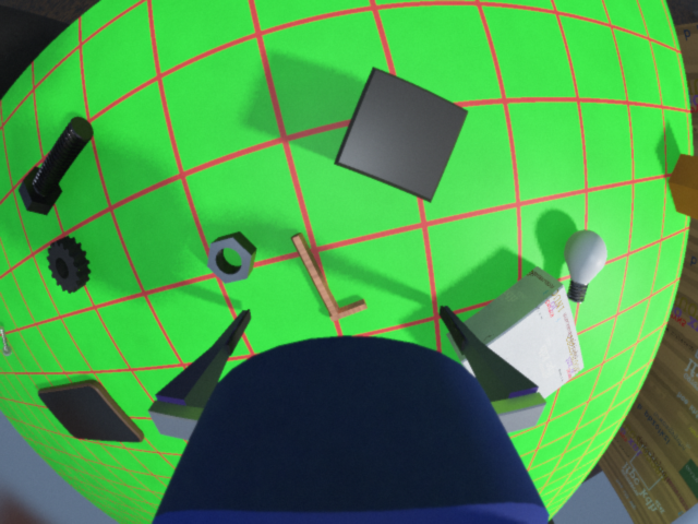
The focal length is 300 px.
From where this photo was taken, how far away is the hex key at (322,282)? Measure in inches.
5.2

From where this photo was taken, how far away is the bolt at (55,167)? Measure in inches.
3.6

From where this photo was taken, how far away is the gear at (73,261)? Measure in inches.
4.5

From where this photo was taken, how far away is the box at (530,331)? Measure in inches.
4.9

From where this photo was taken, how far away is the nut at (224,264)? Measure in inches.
5.0

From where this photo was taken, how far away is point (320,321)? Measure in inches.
5.7

